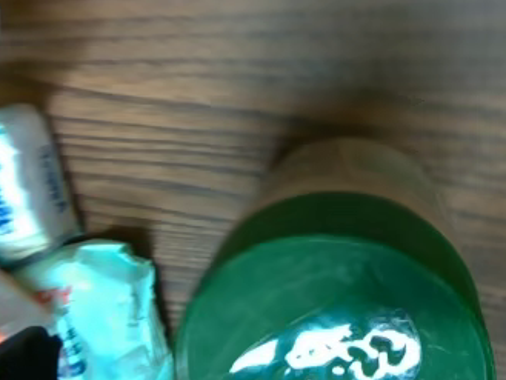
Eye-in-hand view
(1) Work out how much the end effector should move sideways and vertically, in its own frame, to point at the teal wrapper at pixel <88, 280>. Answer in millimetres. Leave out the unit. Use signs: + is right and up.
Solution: [-76, -35]
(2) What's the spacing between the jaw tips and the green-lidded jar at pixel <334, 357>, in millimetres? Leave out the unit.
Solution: 6
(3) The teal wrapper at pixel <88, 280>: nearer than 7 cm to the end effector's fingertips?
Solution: No.
